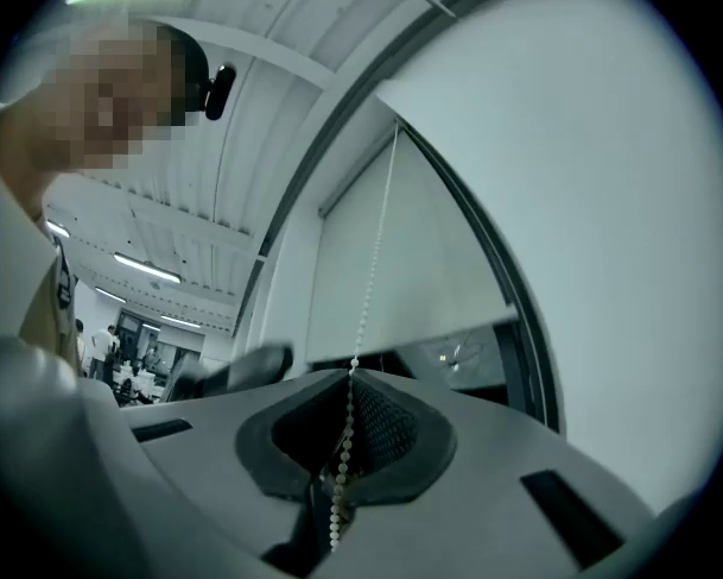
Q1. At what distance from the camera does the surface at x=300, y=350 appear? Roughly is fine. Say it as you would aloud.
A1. seven hundred forty-five millimetres

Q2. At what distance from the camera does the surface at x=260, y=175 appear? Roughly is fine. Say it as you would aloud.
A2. one thousand one hundred eighty millimetres

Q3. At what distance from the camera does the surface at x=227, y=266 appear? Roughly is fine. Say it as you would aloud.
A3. two thousand two hundred thirty-four millimetres

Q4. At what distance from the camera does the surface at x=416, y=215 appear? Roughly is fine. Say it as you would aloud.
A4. four hundred ninety-three millimetres

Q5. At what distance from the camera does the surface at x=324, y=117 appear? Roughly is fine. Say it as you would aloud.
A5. seven hundred thirty-three millimetres

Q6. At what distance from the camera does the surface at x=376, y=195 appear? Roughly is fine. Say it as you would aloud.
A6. seven hundred nine millimetres

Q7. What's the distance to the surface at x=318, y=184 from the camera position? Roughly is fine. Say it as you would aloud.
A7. one thousand twenty-five millimetres

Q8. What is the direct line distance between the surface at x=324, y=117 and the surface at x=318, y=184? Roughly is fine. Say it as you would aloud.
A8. four hundred nine millimetres

